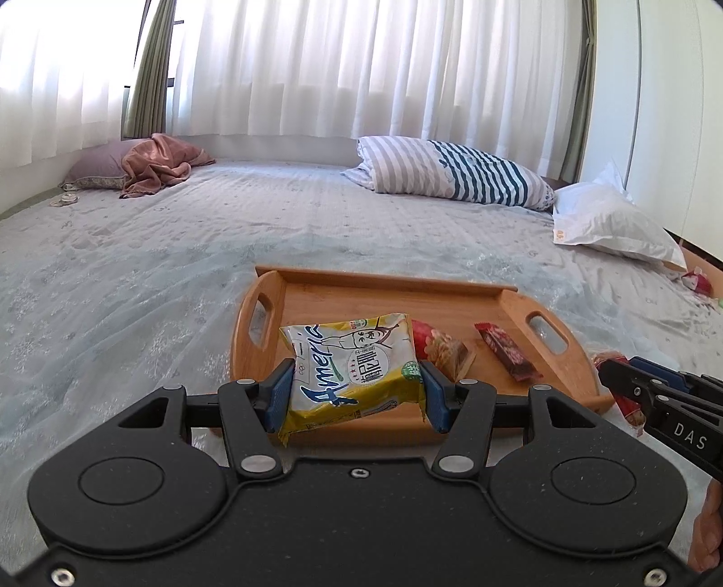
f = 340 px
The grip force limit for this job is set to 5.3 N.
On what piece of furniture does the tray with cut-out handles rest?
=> On the bed.
How much extra distance from the camera does the bed at 136,280 have compared with pixel 243,392 in inches? Roughly is fine.
=> 11 inches
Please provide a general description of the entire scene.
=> The scene is a bright bedroom with sheer white curtains drawn behind a large bed. In the foreground, a black and blue gripper holds a yellow packet above a wooden tray containing red packets. Part of a second black device is visible at the right edge, and pillows, a pink cloth and a white plastic bag lie farther back.
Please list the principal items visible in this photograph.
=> The photograph shows a yellow packet held by a black and blue gripper, a wooden tray, several red snack packets, a bed, a striped pillow, a white plastic bag, a pink cloth and curtains.
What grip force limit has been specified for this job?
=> 5.3 N.
I want the depth gap: how far behind the point at 506,355 is pixel 233,261 in inches? Roughly is fine.
=> 5 inches
Camera distance of the wooden tray at 393,289 in inches? Roughly is fine.
=> 18 inches
